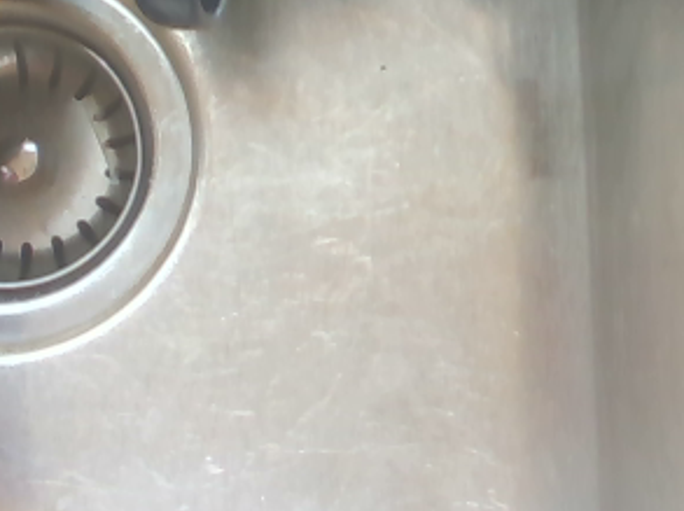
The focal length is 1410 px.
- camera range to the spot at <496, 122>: 388 mm
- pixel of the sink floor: <428, 365>
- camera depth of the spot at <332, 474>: 390 mm
